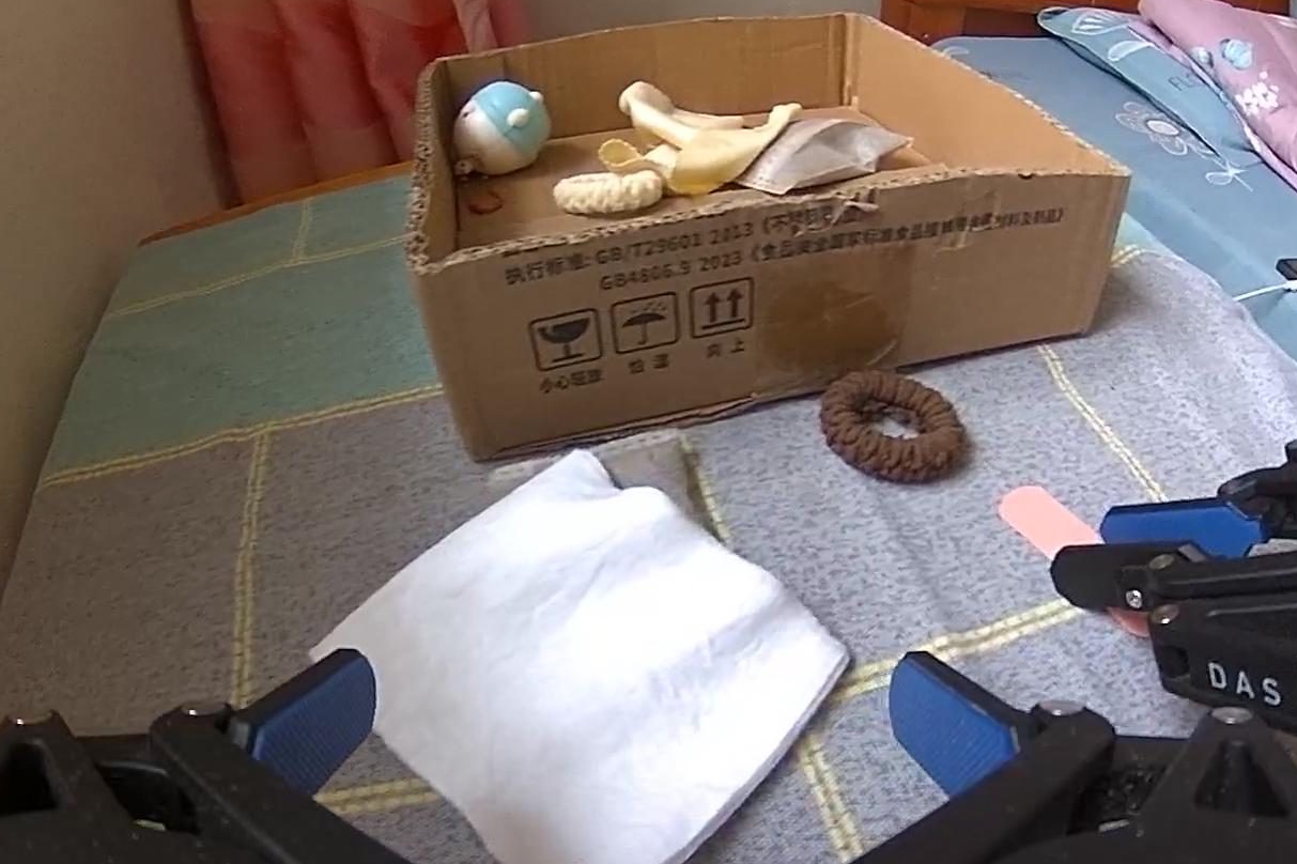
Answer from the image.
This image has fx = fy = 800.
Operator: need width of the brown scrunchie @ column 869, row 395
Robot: roughly 50 mm
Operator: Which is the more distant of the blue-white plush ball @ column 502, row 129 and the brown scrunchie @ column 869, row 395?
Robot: the blue-white plush ball
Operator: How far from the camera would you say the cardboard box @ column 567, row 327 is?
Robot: roughly 233 mm
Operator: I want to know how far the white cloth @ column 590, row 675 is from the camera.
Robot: roughly 189 mm
